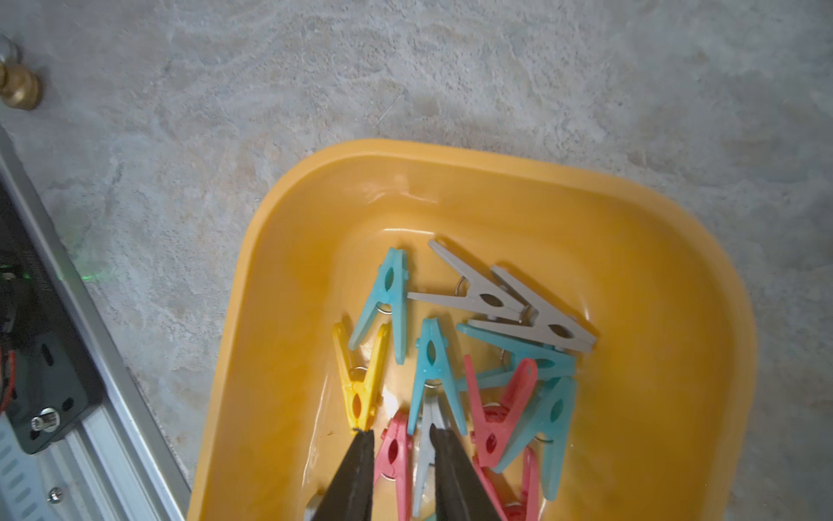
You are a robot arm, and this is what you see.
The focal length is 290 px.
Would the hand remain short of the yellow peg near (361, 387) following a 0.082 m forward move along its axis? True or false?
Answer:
False
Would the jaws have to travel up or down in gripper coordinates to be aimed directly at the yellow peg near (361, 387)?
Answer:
Down
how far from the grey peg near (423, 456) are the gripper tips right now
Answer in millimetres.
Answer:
61 mm
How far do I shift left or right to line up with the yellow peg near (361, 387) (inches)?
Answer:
0.9 in to the left
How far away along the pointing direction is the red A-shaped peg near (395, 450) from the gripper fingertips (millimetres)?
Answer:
36 mm
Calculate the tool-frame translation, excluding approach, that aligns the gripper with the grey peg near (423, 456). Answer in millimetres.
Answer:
9 mm to the right and 52 mm down
